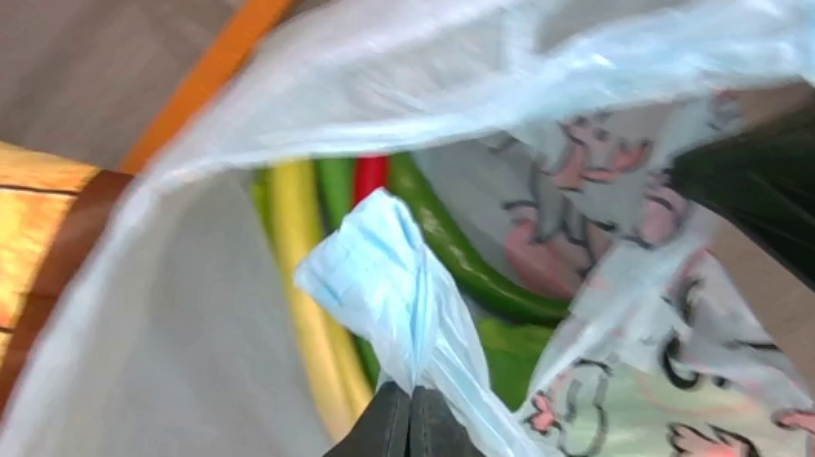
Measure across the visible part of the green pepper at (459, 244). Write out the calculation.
Actual size ≈ 11.5 cm
Endpoints: (388, 179), (544, 323)
Apparent size = sqrt((544 - 388)^2 + (323 - 179)^2) = 212 px
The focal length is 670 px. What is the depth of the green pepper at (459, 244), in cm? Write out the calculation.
Distance = focal length * actual size / apparent size = 670 * 11.5 / 212 = 36.3 cm
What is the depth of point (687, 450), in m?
0.274
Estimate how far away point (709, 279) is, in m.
0.302
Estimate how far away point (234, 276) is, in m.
0.321
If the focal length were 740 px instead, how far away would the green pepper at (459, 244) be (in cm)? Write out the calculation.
Distance = focal length * actual size / apparent size = 740 * 11.5 / 212 = 40.1 cm
